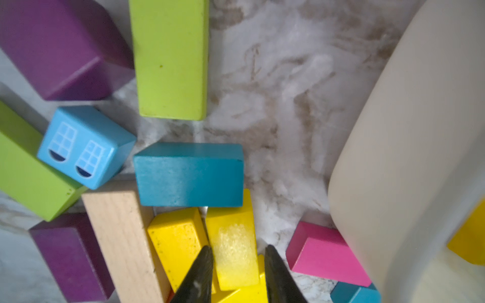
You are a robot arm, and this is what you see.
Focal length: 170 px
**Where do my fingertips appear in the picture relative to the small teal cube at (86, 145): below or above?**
below

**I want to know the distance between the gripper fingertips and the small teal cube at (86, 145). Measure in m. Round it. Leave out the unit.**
0.09

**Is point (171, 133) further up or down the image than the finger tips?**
up

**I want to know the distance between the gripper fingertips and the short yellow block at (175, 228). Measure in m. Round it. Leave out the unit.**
0.04

